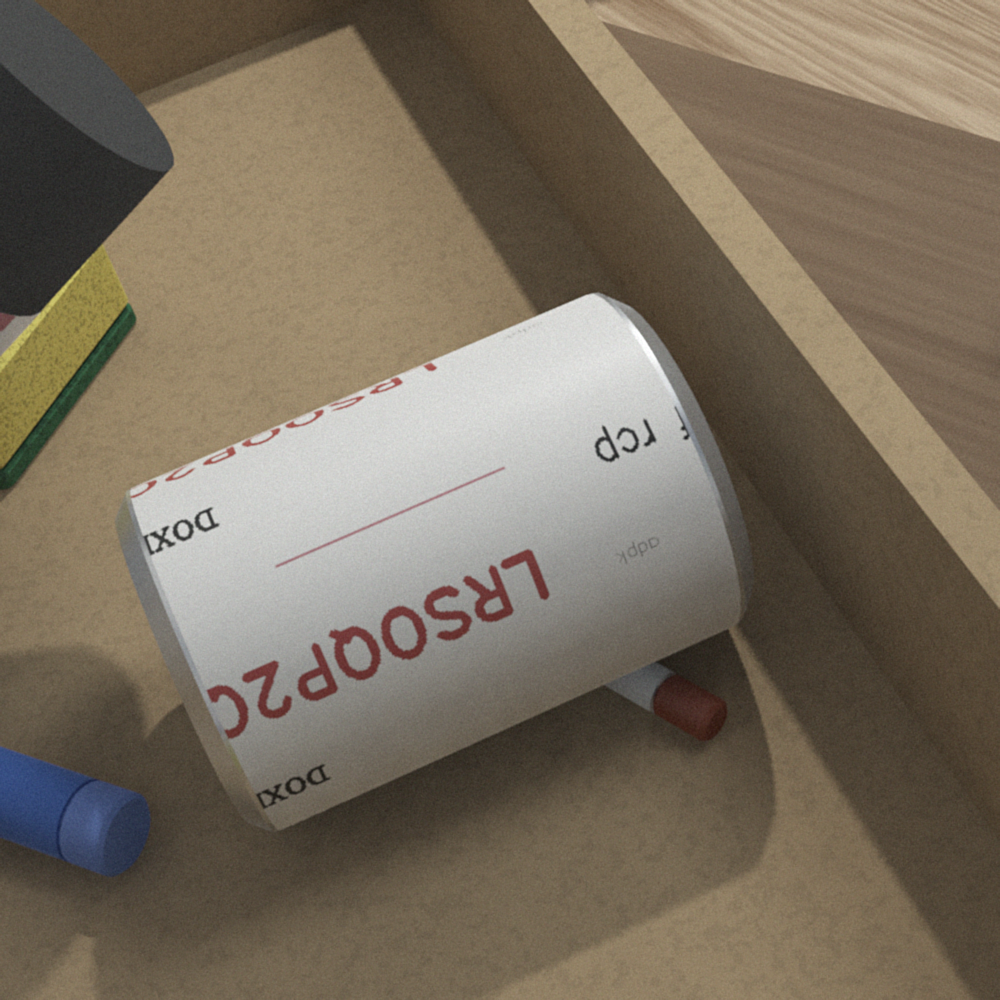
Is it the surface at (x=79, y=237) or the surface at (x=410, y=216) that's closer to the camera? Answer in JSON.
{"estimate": "surface at (x=79, y=237)"}
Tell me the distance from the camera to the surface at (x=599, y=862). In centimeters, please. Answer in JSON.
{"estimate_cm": 36.9}
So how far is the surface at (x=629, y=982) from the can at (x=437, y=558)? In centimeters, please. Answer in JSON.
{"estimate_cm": 8.9}
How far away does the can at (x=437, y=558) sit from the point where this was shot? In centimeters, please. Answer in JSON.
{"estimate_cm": 34.1}
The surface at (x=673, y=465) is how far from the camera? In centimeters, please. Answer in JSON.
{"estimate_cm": 34.7}
